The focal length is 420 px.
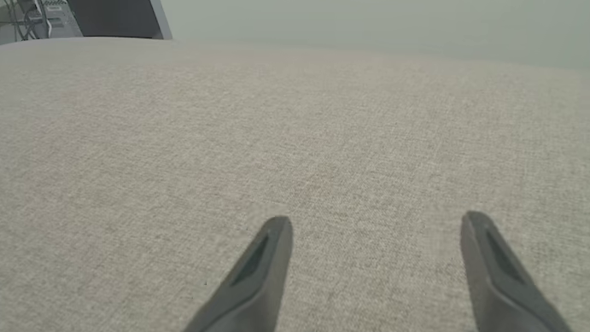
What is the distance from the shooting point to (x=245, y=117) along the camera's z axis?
254 millimetres

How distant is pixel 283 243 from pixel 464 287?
0.067 meters

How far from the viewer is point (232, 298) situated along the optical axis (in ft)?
0.268

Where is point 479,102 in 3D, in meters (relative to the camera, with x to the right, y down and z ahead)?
(0.105, -0.036, 0.227)

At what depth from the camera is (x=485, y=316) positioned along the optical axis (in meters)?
0.079

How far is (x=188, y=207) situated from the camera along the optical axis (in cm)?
19.0

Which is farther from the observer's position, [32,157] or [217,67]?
[217,67]

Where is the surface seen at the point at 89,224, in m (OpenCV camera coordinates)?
(-0.087, 0.025, 0.197)

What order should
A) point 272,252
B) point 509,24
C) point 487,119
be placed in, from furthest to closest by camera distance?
point 509,24 > point 487,119 > point 272,252

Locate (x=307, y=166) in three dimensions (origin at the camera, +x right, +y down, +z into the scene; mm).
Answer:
(6, 0, 200)

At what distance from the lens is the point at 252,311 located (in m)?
0.081

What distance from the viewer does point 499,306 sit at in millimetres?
75

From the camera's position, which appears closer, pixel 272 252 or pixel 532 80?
pixel 272 252

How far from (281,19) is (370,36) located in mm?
151

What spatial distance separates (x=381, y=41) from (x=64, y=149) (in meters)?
0.459

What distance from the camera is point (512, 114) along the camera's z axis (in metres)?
0.210

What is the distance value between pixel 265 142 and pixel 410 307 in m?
0.124

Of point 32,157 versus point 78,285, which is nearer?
point 78,285

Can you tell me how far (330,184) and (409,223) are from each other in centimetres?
4.2

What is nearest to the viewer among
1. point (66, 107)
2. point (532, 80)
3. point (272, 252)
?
point (272, 252)

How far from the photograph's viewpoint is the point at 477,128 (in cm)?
20.3

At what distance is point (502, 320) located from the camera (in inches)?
2.90

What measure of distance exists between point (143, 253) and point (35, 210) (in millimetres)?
77
